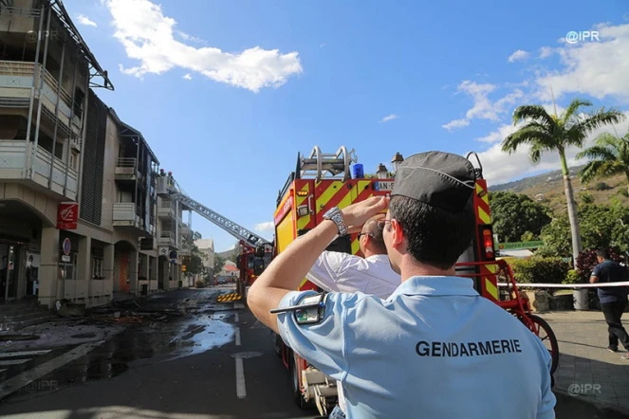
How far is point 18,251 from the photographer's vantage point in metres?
18.8

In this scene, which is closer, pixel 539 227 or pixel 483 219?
pixel 483 219

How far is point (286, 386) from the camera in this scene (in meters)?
6.25

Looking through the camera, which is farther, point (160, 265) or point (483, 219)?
point (160, 265)

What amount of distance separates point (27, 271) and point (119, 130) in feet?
35.9

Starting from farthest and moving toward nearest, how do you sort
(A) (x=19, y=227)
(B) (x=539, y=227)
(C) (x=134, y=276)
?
(B) (x=539, y=227) → (C) (x=134, y=276) → (A) (x=19, y=227)

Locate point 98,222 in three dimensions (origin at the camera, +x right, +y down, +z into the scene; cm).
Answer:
(-1170, 69, 2231)

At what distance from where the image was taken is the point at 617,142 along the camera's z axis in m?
18.6

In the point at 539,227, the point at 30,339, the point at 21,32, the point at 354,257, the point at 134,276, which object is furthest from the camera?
the point at 539,227

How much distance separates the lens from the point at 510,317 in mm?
1139

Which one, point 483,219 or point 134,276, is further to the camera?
point 134,276

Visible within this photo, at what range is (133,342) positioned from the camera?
10.7 meters

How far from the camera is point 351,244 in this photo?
4.97m

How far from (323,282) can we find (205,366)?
6.25m

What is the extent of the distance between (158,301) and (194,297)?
569 cm

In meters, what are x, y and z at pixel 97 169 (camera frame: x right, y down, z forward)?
(-11.69, -2.17, 22.20)

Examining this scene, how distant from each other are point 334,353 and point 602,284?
8083mm

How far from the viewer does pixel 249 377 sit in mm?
6793

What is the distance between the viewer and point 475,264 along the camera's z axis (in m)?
4.50

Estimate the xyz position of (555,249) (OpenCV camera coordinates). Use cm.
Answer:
(1321, 221, 2261)

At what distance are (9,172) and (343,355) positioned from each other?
16.6 m

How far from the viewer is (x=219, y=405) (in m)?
5.43

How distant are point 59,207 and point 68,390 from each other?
1354 centimetres
